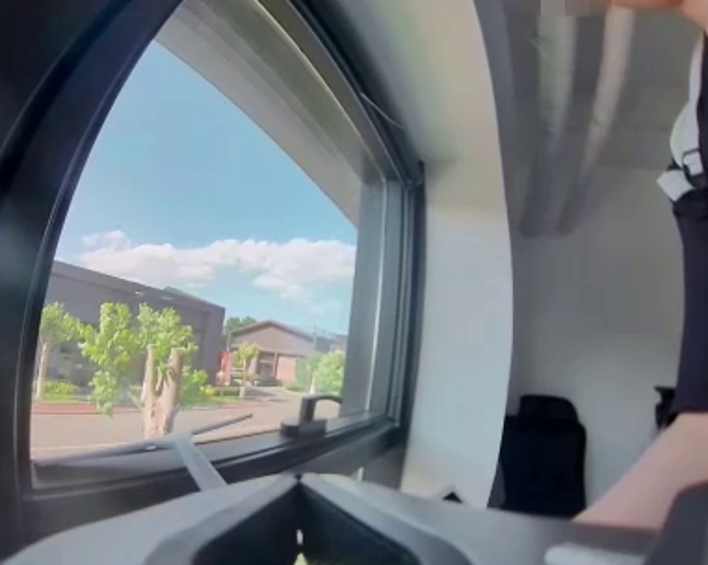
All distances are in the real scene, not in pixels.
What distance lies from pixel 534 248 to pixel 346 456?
5.538 ft

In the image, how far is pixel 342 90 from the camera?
608 mm

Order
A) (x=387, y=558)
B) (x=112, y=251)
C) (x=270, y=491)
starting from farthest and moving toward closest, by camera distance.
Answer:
(x=112, y=251) > (x=270, y=491) > (x=387, y=558)

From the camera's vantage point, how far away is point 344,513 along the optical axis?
6.6cm

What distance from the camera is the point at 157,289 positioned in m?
0.339

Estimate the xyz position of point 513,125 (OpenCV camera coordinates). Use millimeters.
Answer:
(625, -612, 1023)

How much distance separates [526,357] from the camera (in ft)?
4.847

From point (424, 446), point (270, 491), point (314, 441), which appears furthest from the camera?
point (424, 446)

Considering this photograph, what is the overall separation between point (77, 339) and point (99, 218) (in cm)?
15.7

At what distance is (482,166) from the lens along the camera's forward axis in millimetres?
906

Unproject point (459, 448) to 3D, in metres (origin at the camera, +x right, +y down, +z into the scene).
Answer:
(0.302, 0.426, 0.671)

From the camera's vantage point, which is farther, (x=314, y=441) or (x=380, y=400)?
(x=380, y=400)

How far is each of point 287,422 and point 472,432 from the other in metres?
0.540

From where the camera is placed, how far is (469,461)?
0.649 metres

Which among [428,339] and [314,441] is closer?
[314,441]

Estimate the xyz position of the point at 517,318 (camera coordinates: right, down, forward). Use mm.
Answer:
(941, 176, 1569)

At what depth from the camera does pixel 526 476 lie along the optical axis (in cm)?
111.7

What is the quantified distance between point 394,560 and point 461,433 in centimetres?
76.5

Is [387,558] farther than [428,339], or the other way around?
[428,339]

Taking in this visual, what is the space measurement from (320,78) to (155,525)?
2.556 feet

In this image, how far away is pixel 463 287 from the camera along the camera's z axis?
2.685 ft

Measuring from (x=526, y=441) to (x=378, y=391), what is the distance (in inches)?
40.10

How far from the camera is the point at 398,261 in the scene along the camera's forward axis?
853mm
